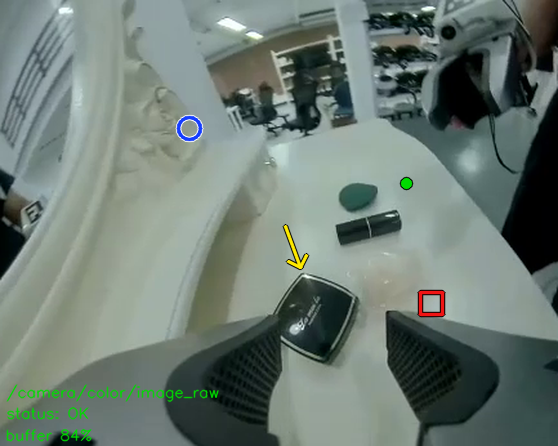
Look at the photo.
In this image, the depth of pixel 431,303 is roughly 13.0 centimetres.
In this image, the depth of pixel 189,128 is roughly 34.2 centimetres.
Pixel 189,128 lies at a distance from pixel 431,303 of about 44.3 centimetres.
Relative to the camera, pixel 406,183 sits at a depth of 24.1 centimetres.
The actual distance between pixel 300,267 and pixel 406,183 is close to 19.5 centimetres.
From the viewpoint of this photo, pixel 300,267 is 22.2 centimetres away.
